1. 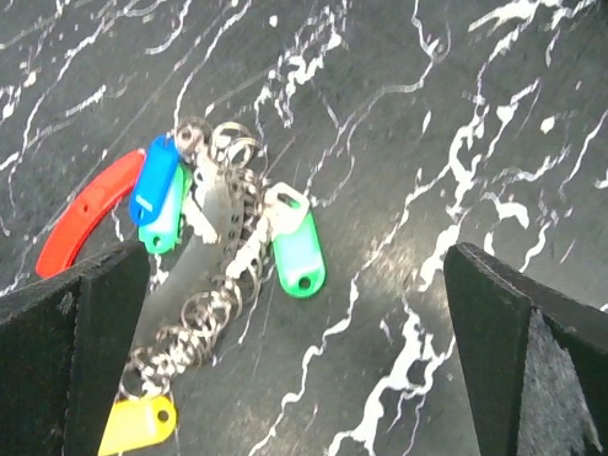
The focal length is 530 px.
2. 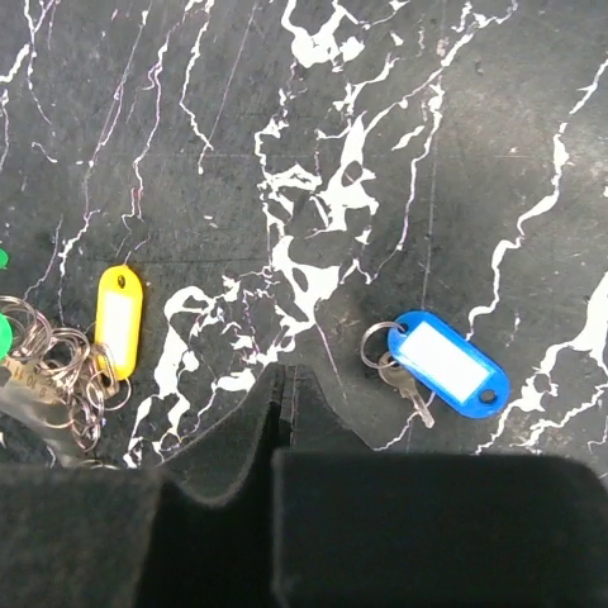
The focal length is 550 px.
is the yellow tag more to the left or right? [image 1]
left

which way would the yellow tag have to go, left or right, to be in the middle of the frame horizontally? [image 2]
right

